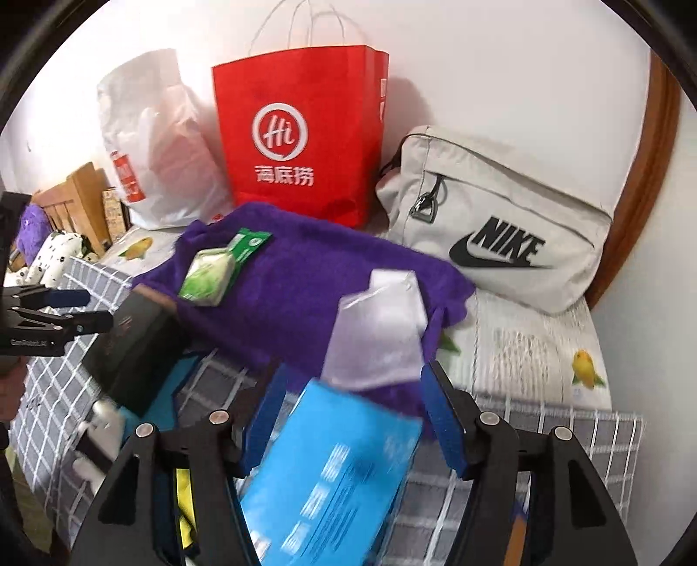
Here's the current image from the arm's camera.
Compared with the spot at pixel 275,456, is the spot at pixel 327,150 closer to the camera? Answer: No
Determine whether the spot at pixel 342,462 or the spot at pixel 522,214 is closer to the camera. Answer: The spot at pixel 342,462
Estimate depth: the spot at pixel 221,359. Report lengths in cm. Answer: 24.5 centimeters
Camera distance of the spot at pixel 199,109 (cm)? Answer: 38.0 centimeters
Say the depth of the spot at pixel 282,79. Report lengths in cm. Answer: 24.1 centimeters
